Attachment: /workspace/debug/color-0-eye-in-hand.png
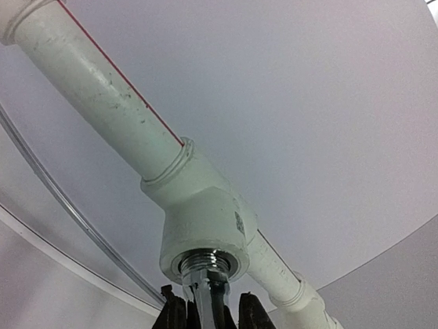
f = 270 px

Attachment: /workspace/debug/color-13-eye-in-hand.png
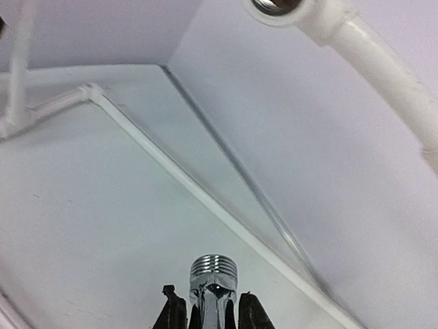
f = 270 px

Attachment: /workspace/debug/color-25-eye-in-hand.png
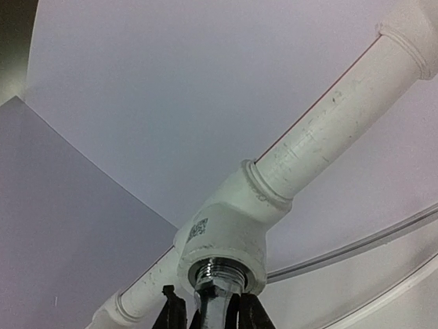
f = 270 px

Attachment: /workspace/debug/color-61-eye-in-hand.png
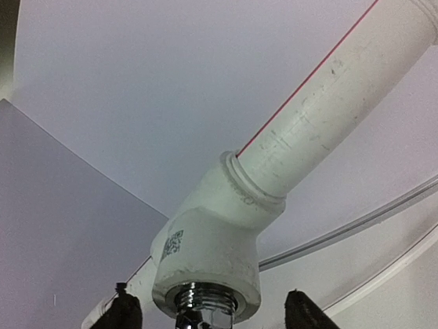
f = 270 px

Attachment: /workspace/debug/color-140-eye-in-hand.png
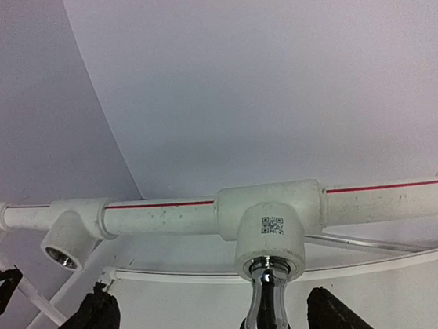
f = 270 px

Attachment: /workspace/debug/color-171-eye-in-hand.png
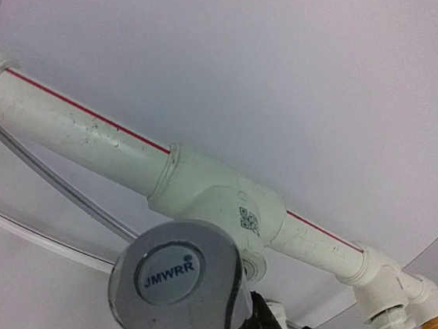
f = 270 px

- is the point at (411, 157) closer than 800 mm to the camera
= Yes.
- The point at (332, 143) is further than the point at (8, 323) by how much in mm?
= 185
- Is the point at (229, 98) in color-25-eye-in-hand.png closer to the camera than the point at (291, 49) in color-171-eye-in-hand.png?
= No.
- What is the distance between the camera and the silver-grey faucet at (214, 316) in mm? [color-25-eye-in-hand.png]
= 78
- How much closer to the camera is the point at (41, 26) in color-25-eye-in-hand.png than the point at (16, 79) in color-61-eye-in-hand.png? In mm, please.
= 102
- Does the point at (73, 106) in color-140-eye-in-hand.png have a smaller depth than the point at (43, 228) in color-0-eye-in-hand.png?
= No.
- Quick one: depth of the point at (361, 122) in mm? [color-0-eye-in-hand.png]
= 492
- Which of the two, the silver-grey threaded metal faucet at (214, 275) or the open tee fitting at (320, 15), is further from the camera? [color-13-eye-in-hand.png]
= open tee fitting
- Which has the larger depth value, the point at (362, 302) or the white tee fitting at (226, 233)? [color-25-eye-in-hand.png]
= point at (362, 302)
